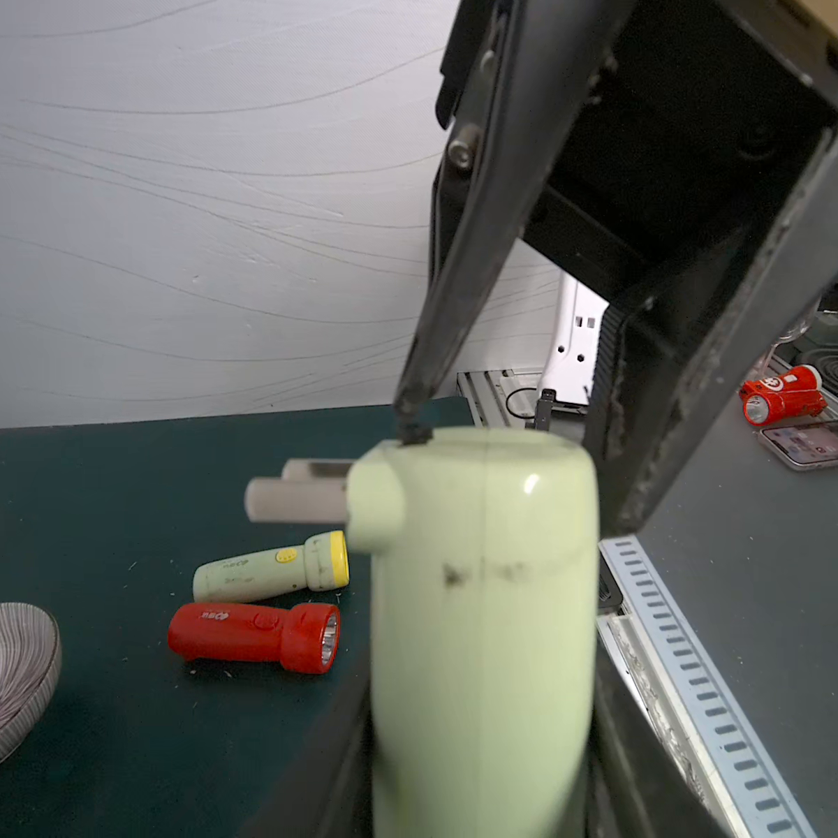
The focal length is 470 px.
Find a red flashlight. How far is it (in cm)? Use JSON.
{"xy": [213, 630], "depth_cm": 35.1}
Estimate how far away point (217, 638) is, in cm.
34.9
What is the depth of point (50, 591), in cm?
40.4
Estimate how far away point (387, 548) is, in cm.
6.9
